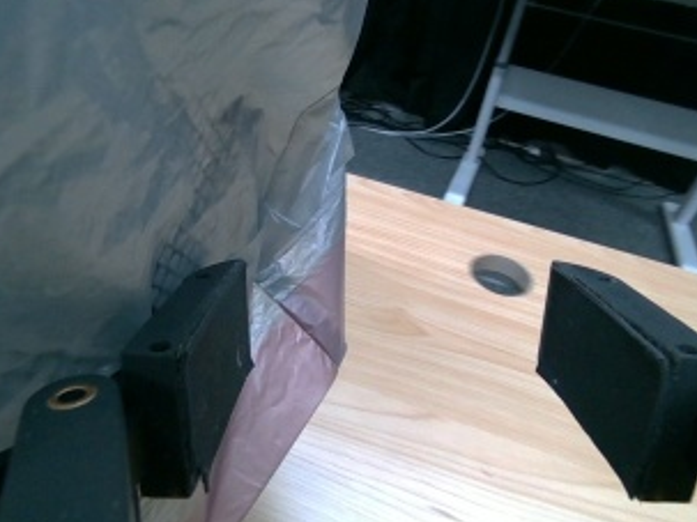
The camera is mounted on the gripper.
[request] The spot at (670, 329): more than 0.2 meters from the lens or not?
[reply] no
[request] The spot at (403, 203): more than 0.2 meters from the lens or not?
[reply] yes
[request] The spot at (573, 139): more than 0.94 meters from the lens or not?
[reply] yes
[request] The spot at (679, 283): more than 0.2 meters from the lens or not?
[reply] yes
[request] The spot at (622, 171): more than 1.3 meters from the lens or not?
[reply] yes
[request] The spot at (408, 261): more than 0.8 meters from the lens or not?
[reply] no
